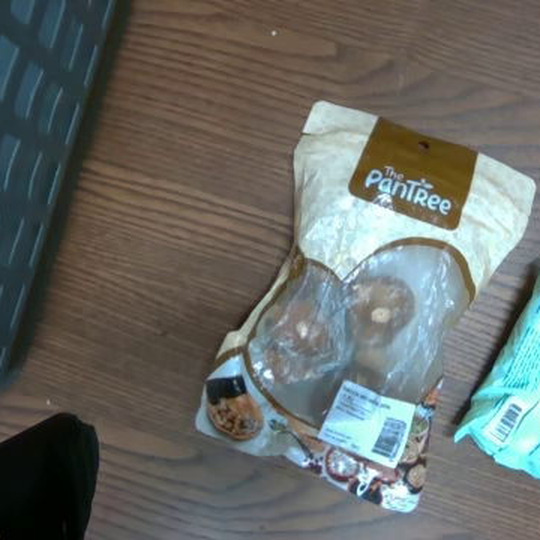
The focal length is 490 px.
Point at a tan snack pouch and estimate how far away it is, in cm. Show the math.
Location: (320, 392)
Endpoints: (301, 466), (430, 138)
Size in pixels = sqrt((430 - 301)^2 + (466 - 138)^2) = 352 px
True size ≈ 21.7 cm
Depth = focal length * true size / size in pixels = 490 * 21.7 / 352 = 30.2 cm
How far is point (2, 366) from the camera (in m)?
0.277
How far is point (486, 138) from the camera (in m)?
0.322
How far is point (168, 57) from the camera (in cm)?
32.8
